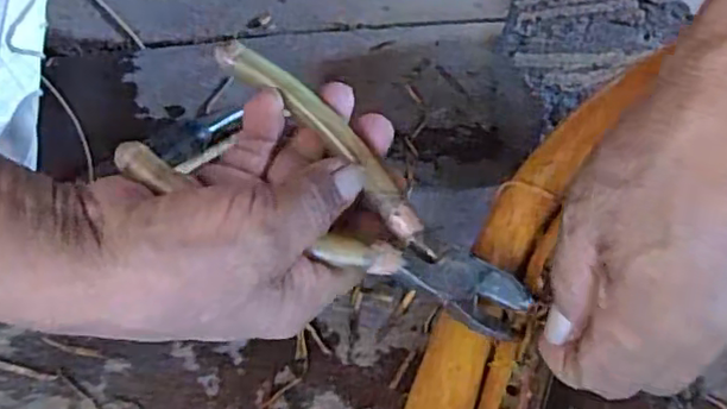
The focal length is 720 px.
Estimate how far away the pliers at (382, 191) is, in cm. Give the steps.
Opposite edges: (142, 143), (504, 340)
Actual size across the view ≈ 16.4 cm
Apparent size = √((504 − 142)² + (340 − 143)²) = 412 px
Distance = focal length × actual size / apparent size = 720 × 16.4 / 412 = 28.7 cm
